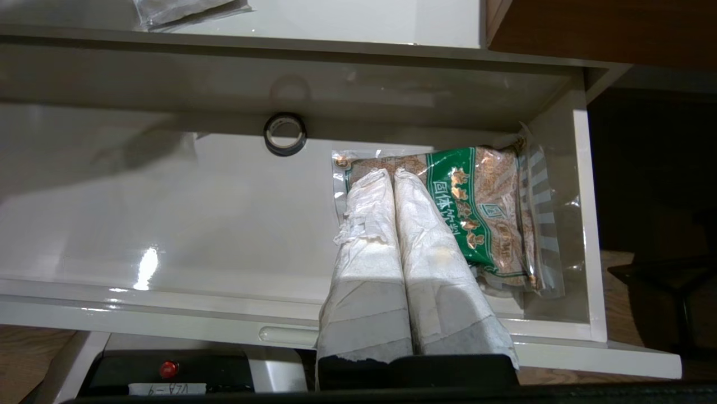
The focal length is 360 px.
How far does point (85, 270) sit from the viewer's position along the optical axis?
0.502m

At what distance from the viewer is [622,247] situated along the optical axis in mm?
918

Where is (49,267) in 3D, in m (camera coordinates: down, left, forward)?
(0.089, 0.442, 0.503)

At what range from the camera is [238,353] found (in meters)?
0.607

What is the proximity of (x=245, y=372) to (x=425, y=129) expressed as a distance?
1.624 feet

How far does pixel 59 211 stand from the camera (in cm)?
52.3

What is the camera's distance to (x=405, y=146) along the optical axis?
1.765ft

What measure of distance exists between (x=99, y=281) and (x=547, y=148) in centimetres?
62.7

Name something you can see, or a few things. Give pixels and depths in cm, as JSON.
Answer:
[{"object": "drawer", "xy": [168, 224], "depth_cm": 51.7}]

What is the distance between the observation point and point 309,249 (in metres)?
0.505

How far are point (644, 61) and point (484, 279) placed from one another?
0.947ft

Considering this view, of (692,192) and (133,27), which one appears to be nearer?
(133,27)

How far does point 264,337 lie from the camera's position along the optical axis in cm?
29.1

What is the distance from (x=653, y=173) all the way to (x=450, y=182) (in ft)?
2.759

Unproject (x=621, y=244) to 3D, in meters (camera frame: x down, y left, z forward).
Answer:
(0.102, -0.679, 0.921)

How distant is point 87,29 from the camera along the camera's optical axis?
1.167 feet

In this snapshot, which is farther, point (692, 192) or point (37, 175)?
point (692, 192)

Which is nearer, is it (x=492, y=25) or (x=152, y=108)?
(x=492, y=25)
